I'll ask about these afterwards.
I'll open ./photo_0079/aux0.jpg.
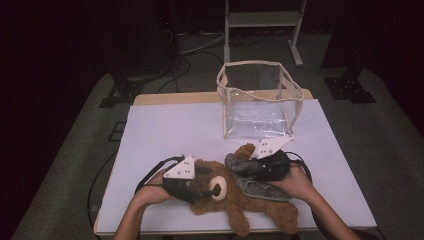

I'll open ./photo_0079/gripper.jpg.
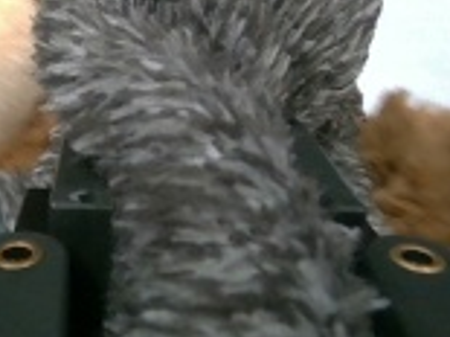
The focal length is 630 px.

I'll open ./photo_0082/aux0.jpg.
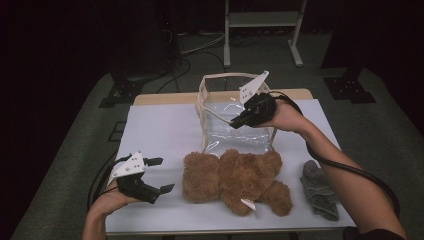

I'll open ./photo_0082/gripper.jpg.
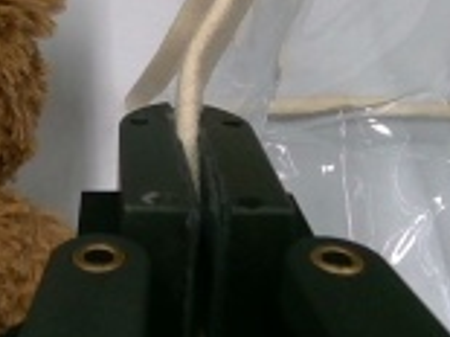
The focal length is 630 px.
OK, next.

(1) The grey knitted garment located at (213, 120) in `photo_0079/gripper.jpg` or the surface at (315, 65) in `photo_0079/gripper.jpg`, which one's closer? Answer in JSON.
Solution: {"estimate": "grey knitted garment located at (213, 120) in `photo_0079/gripper.jpg`"}
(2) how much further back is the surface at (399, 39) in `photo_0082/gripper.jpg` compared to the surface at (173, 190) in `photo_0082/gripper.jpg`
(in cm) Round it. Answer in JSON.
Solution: {"estimate_cm": 27}
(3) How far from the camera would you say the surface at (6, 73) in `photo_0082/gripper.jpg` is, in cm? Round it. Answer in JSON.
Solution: {"estimate_cm": 20}
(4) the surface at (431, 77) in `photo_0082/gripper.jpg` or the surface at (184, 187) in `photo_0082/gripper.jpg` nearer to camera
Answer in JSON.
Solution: {"estimate": "surface at (184, 187) in `photo_0082/gripper.jpg`"}
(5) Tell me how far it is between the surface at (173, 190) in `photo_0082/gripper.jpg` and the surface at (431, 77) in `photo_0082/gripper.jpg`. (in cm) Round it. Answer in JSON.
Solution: {"estimate_cm": 30}
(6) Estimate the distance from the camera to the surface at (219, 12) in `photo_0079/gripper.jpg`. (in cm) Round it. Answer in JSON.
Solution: {"estimate_cm": 8}
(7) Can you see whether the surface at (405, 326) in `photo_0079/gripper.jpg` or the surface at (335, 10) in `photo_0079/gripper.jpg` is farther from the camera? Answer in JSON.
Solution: {"estimate": "surface at (335, 10) in `photo_0079/gripper.jpg`"}
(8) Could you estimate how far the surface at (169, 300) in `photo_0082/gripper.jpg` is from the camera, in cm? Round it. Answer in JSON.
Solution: {"estimate_cm": 8}
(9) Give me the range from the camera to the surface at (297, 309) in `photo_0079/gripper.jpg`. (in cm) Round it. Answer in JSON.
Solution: {"estimate_cm": 6}
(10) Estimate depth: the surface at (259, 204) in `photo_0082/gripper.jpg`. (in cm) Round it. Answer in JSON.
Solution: {"estimate_cm": 8}
